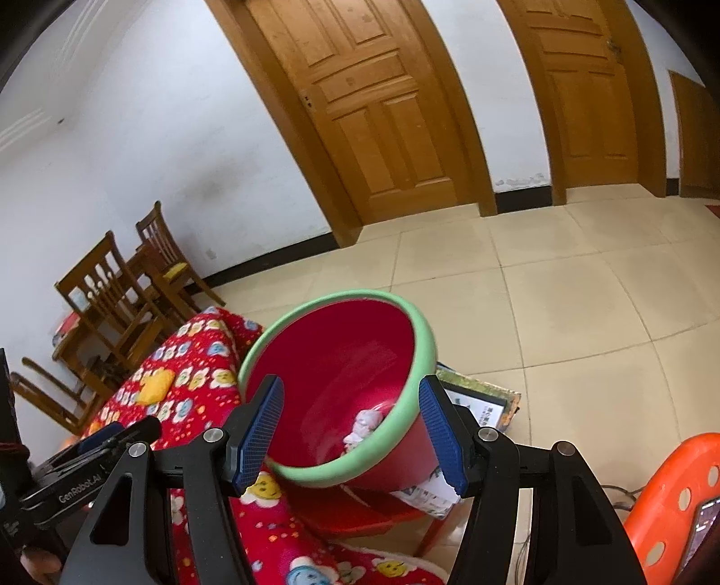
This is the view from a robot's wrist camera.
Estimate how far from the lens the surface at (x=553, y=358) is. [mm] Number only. 652
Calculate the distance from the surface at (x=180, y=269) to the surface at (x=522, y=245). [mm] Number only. 1925
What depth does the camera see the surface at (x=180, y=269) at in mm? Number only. 1528
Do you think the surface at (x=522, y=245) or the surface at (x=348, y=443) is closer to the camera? surface at (x=348, y=443)
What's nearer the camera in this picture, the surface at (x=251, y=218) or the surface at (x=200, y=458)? surface at (x=200, y=458)
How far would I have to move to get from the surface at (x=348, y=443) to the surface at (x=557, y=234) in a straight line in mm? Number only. 1249
